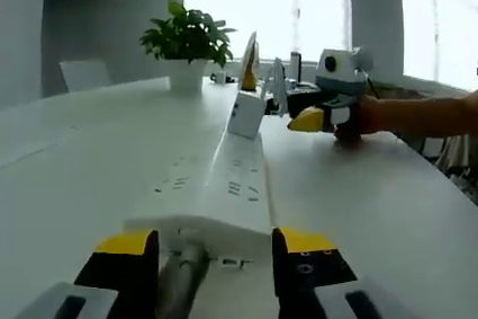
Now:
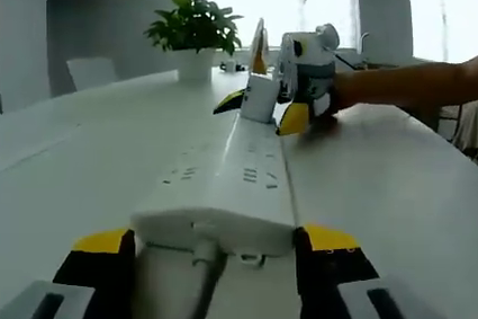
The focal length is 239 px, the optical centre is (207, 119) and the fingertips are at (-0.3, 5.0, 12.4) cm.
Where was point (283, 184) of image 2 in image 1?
[264, 197]
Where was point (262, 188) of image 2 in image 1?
[245, 201]
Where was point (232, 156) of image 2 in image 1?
[219, 169]
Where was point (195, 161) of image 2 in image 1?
[185, 172]
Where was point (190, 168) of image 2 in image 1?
[180, 178]
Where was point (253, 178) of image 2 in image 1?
[237, 191]
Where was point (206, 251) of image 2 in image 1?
[191, 254]
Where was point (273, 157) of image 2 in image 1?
[257, 172]
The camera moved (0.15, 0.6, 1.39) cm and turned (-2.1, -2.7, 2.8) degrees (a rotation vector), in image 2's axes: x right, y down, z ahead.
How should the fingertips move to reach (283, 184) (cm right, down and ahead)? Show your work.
Match in image 1: (264, 197)
Lens distortion: small
With the camera's turn undone = (264, 197) rotated by (2.1, 2.7, -2.8) degrees = (279, 185)
Parallax in x = 279 - 283 = -4 px, too small to triangulate
Estimated depth ~ 14.1 cm
Right of the camera ~ 4.8 cm
Down from the camera ~ 4.1 cm
From the fingertips = (right, down, depth) - fingertips = (4.8, 4.1, 14.1) - (-0.3, 5.0, 12.4) = (5.1, -0.9, 1.7) cm
Between the fingers? no
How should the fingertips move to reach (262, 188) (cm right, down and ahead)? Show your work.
Match in image 1: (245, 201)
Lens distortion: small
With the camera's turn undone = (245, 201) rotated by (2.1, 2.7, -2.8) degrees = (260, 190)
Parallax in x = 260 - 262 = -2 px, too small to triangulate
Estimated depth ~ 13.0 cm
Right of the camera ~ 3.1 cm
Down from the camera ~ 4.0 cm
From the fingertips = (right, down, depth) - fingertips = (3.1, 4.0, 13.0) - (-0.3, 5.0, 12.4) = (3.4, -1.0, 0.6) cm
Between the fingers? maybe
